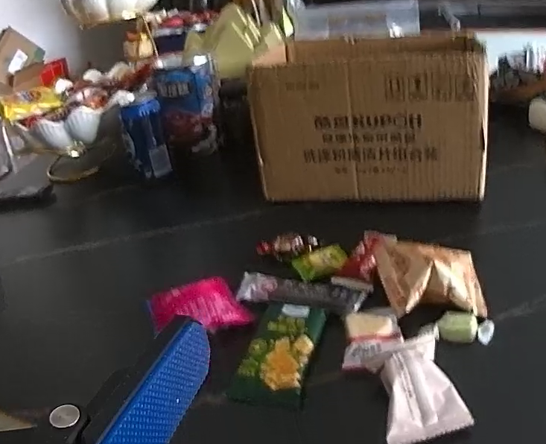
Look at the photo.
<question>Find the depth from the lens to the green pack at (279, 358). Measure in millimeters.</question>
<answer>309 mm</answer>
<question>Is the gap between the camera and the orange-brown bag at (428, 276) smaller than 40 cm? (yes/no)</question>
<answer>yes</answer>
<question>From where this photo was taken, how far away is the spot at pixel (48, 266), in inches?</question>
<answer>19.1 in</answer>
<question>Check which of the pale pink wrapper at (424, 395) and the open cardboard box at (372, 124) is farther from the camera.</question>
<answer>the open cardboard box</answer>
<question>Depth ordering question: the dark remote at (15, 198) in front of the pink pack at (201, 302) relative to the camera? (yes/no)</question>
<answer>no</answer>
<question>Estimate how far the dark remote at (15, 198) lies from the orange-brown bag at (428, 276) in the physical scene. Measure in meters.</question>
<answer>0.626 m</answer>
